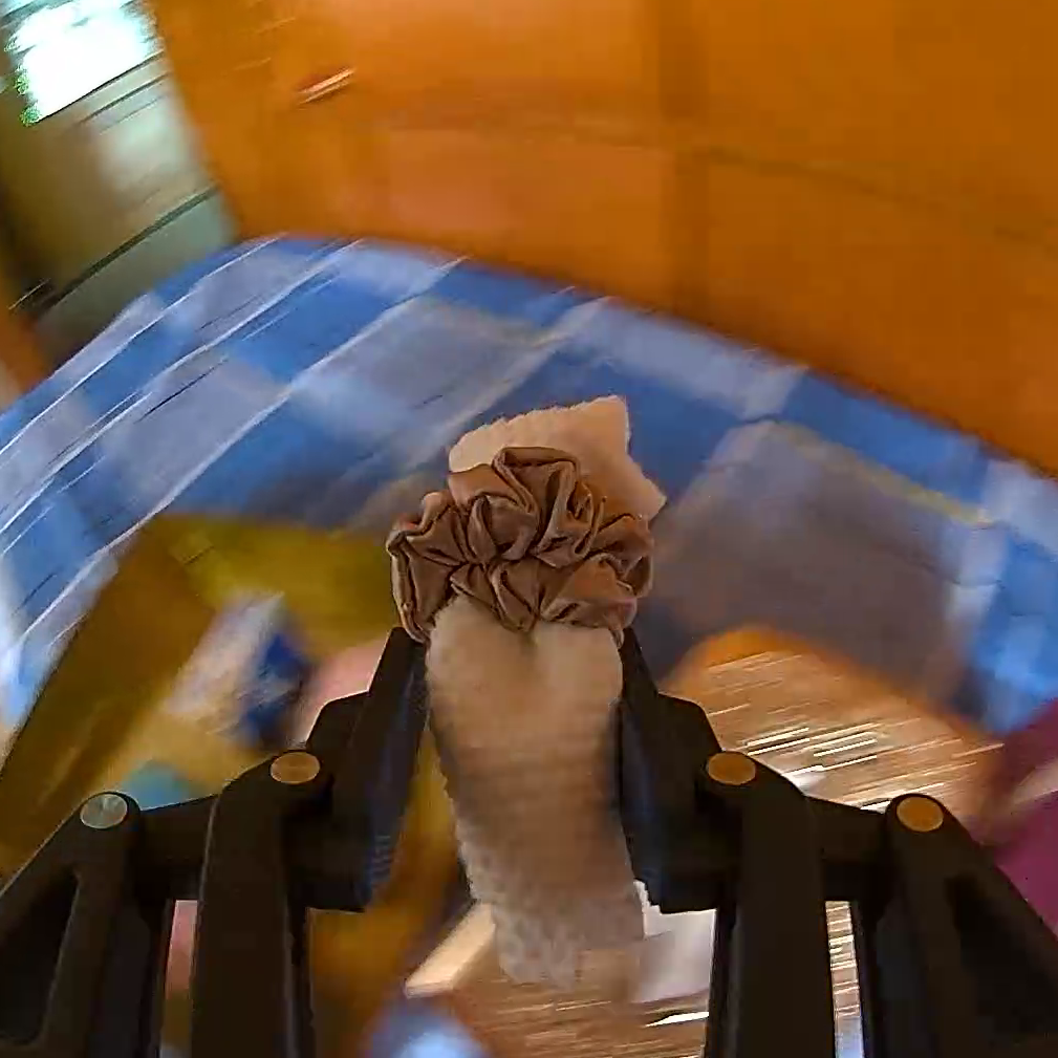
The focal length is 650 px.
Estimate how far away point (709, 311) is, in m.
0.47
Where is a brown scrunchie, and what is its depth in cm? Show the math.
Position in the image: (521, 534)
Opposite edges: (387, 545), (651, 541)
Apparent size = sqrt((651 - 387)^2 + (545 - 541)^2) = 264 px
Physical size ≈ 4.7 cm
Distance from the camera = focal length * physical size / apparent size = 650 * 4.7 / 264 = 11.6 cm
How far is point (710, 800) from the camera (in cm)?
7.3
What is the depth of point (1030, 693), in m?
0.24
